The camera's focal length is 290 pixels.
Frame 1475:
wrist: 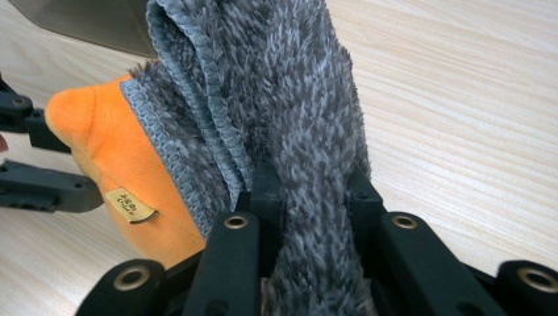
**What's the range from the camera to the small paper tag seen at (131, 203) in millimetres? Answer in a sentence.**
The small paper tag seen at (131, 203) has a depth from the camera of 120 millimetres.

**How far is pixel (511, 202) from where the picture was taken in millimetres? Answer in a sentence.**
By my estimate, pixel (511, 202) is 204 millimetres from the camera.

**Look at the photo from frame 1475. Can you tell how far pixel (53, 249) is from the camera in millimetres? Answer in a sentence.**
Seen from the camera, pixel (53, 249) lies at a depth of 196 millimetres.

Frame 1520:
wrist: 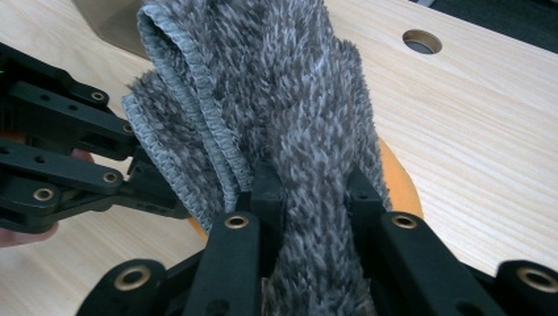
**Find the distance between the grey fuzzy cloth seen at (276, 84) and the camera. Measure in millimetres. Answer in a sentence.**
Measured from the camera, the grey fuzzy cloth seen at (276, 84) is 90 millimetres away.

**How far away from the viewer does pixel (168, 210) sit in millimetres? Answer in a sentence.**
In this image, the depth of pixel (168, 210) is roughly 148 millimetres.

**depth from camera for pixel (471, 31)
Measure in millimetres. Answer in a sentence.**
Pixel (471, 31) lies at roughly 378 millimetres from the camera.

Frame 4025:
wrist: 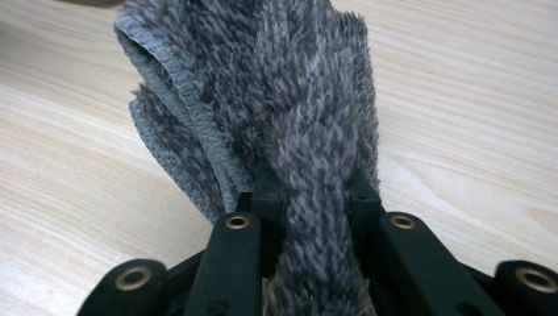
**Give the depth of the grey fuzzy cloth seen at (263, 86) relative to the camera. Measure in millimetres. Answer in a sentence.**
Relative to the camera, the grey fuzzy cloth seen at (263, 86) sits at a depth of 79 millimetres.

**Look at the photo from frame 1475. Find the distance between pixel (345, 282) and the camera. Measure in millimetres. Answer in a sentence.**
Pixel (345, 282) appears at a camera distance of 68 millimetres.

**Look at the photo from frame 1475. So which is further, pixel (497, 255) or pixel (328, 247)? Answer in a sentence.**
Of pixel (497, 255) and pixel (328, 247), the one with the larger depth is pixel (497, 255).

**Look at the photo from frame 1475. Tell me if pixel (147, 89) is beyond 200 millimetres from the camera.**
Nope

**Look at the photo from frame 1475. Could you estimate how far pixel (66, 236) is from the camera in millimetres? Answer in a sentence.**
The estimated depth of pixel (66, 236) from the camera is 200 millimetres.

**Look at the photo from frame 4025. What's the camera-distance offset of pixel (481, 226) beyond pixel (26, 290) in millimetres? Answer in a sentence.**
Pixel (481, 226) is farther from the camera than pixel (26, 290) by 25 millimetres.

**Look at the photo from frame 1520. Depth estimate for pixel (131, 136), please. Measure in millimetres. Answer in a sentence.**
The camera sees pixel (131, 136) at a depth of 151 millimetres.

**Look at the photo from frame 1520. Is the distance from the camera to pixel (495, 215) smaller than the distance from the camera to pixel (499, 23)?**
Yep

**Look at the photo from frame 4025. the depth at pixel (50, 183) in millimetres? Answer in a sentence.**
Measured from the camera, pixel (50, 183) is 169 millimetres away.

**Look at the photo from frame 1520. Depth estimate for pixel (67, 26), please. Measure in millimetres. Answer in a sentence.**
Along the camera's viewing axis, pixel (67, 26) is 329 millimetres out.

